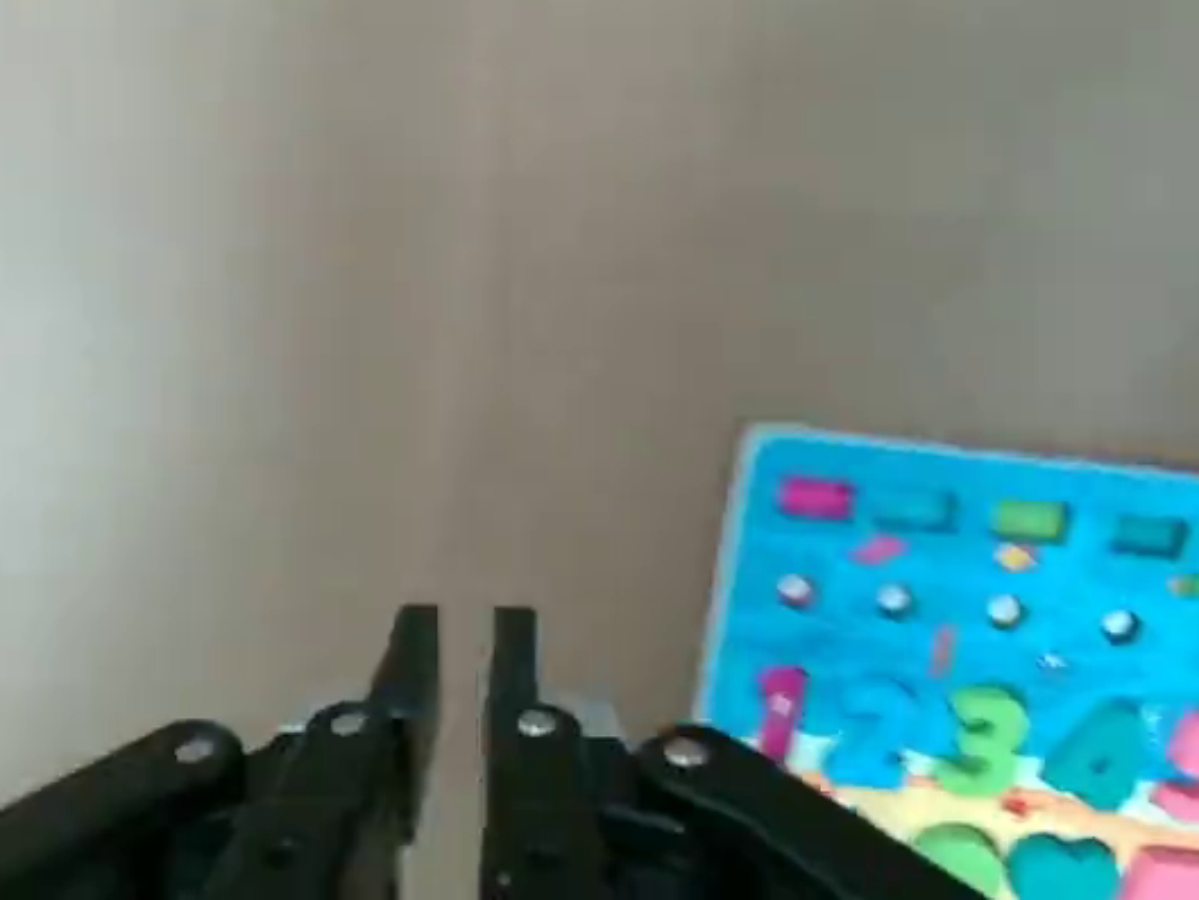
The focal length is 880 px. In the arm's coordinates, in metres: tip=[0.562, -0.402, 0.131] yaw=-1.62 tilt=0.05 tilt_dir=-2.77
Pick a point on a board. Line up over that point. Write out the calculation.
Board: at (978, 644)
Where the gripper would land: (488, 454)
Offset right in the picture ≈ 0.162 m
Offset up in the picture ≈ -0.065 m
Picture right, in the arm's axes = (cos(yaw), sin(yaw)) = (cos(-1.62), sin(-1.62)) = (-0.049, -0.999)
Picture up, in the arm's axes = (-sin(yaw), cos(yaw)) = (0.999, -0.049)
Move = offset right × picture right + offset up × picture up = 0.162 × (-0.049, -0.999) + (-0.065) × (0.999, -0.049) = (-0.073, -0.159) m
Goal = tip + move = (0.562, -0.402) + (-0.073, -0.159) = (0.489, -0.561) m
Length of the move = √((-0.073)² + (-0.159)²) = 0.175 m
Lined up before the move (within 0.02 m)? 0.175 ≥ 0.02, so no
